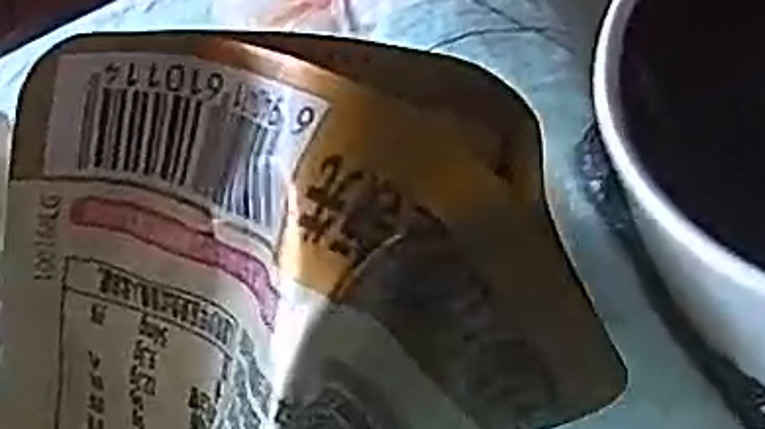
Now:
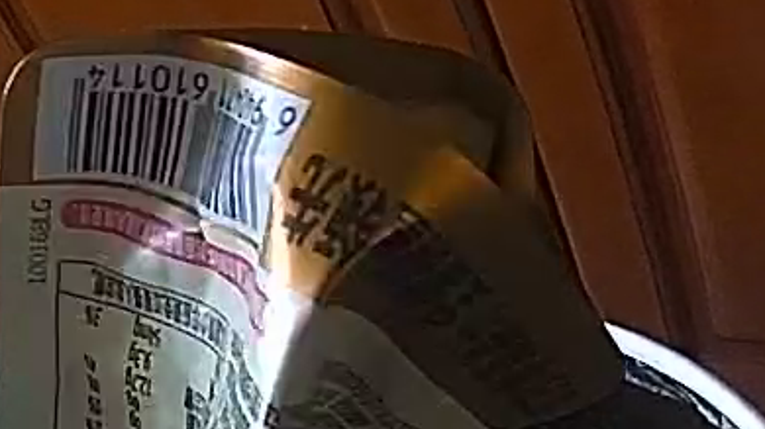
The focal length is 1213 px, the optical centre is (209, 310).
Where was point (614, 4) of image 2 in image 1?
out of view
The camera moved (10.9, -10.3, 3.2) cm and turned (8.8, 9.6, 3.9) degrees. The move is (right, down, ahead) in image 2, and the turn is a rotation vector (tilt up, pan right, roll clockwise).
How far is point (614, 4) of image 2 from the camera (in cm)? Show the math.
In image 1: out of view, so can't triangulate
Depth ≈ 54.7 cm
